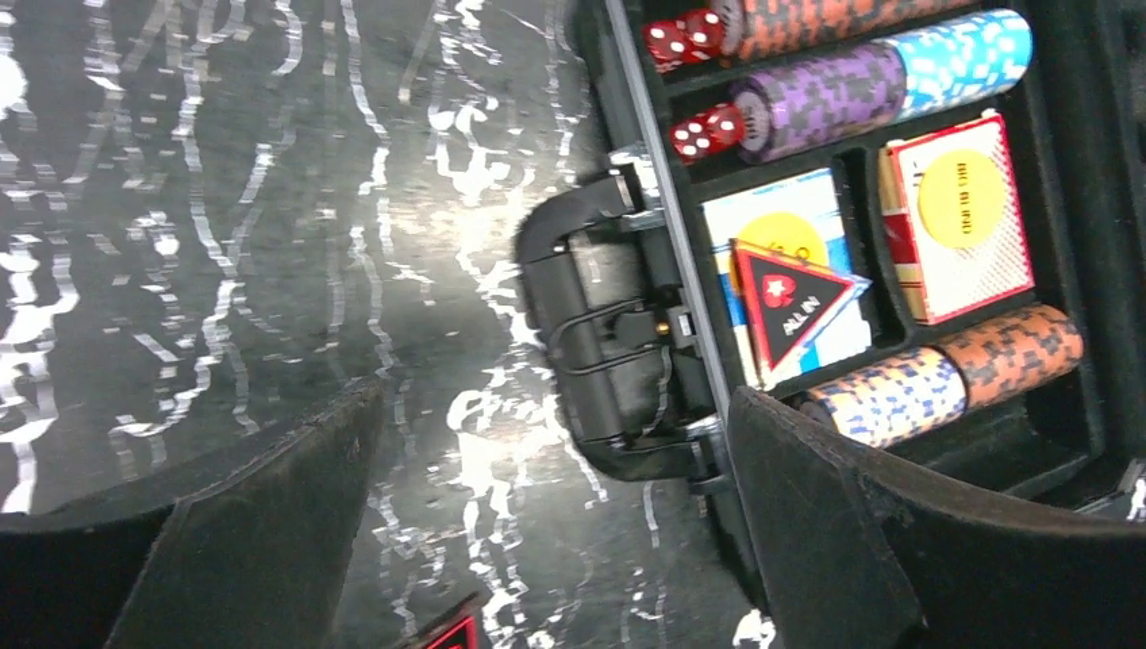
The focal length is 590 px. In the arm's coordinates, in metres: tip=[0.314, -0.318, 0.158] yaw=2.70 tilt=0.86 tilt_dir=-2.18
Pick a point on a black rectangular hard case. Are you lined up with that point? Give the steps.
Black rectangular hard case: pixel (642, 348)
Where the gripper would land, going straight down: (501, 357)
Offset right in the picture ≈ 0.064 m
Offset up in the picture ≈ 0.006 m
Picture right, in the arm's axes = (cos(yaw), sin(yaw)) = (cos(2.70), sin(2.70)) = (-0.904, 0.427)
Picture up, in the arm's axes = (-sin(yaw), cos(yaw)) = (-0.427, -0.904)
Move = offset right × picture right + offset up × picture up = 0.064 × (-0.904, 0.427) + 0.006 × (-0.427, -0.904) = (-0.060, 0.022) m
Goal = tip + move = (0.314, -0.318) + (-0.060, 0.022) = (0.254, -0.296) m
Length of the move = √((-0.060)² + 0.022²) = 0.064 m
Lined up (within 0.02 m)? 0.064 ≥ 0.02, so no
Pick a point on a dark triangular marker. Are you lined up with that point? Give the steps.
Dark triangular marker: pixel (798, 294)
Where the gripper would land, going straight down: (501, 357)
Offset right in the picture ≈ 0.128 m
Offset up in the picture ≈ 0.031 m
Picture right, in the arm's axes = (cos(yaw), sin(yaw)) = (cos(2.70), sin(2.70)) = (-0.904, 0.427)
Picture up, in the arm's axes = (-sin(yaw), cos(yaw)) = (-0.427, -0.904)
Move = offset right × picture right + offset up × picture up = 0.128 × (-0.904, 0.427) + 0.031 × (-0.427, -0.904) = (-0.129, 0.027) m
Goal = tip + move = (0.314, -0.318) + (-0.129, 0.027) = (0.185, -0.291) m
Length of the move = √((-0.129)² + 0.027²) = 0.132 m
Lined up (within 0.02 m)? 0.132 ≥ 0.02, so no
